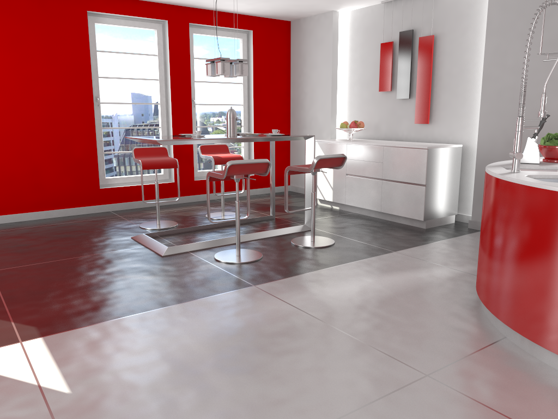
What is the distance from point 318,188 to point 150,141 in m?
2.88

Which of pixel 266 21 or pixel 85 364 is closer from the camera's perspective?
pixel 85 364

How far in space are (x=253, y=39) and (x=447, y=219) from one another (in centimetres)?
378

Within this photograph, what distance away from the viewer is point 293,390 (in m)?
2.15

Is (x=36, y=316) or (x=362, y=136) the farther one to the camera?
(x=362, y=136)

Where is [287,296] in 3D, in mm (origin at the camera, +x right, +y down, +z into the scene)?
(57, 588, 3269)

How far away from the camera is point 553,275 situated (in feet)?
7.44

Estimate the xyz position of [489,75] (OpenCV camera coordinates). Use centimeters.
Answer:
(212, -136, 488)

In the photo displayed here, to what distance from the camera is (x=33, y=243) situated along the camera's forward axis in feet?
15.2

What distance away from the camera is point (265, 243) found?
4.64m

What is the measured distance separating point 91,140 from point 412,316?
14.9 ft

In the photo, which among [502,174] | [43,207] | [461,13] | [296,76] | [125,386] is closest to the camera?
[125,386]

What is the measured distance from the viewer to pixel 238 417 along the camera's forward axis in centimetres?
196

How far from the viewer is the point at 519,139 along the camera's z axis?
8.95ft

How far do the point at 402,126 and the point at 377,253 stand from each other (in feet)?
7.95

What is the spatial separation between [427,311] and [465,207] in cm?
284

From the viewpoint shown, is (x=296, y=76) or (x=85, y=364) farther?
(x=296, y=76)

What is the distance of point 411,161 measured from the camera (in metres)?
5.20

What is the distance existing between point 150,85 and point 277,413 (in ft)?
17.4

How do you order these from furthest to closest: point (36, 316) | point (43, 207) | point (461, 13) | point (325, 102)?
point (325, 102), point (43, 207), point (461, 13), point (36, 316)

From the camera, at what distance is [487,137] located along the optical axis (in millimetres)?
4968

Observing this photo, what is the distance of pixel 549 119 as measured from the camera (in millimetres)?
4456

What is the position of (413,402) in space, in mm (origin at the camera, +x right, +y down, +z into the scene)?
(574, 823, 2064)
